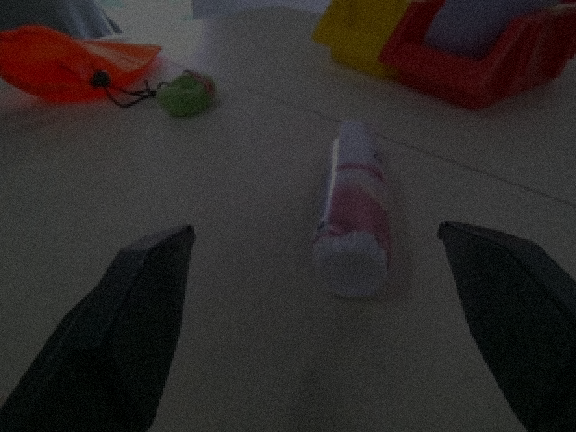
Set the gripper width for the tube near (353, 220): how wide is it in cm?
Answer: 3.6
